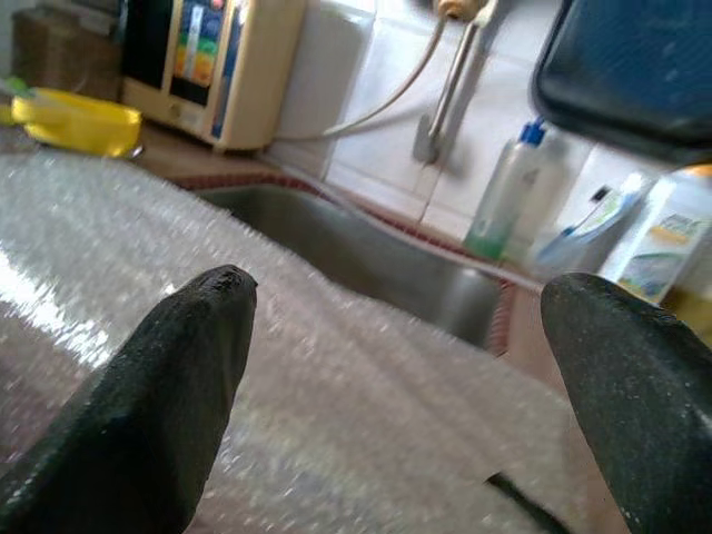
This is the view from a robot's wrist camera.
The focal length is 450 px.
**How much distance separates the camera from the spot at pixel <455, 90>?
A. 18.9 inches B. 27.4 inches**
B.

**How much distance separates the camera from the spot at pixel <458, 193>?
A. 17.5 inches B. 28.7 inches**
B.

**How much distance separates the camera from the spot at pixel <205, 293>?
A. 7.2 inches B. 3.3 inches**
B.

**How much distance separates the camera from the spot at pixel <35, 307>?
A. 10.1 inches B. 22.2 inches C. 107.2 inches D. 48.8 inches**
A.

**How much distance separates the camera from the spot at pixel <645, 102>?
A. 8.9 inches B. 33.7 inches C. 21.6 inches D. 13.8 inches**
C.

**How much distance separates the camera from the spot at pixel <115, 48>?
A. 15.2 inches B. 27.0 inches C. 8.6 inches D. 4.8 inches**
B.

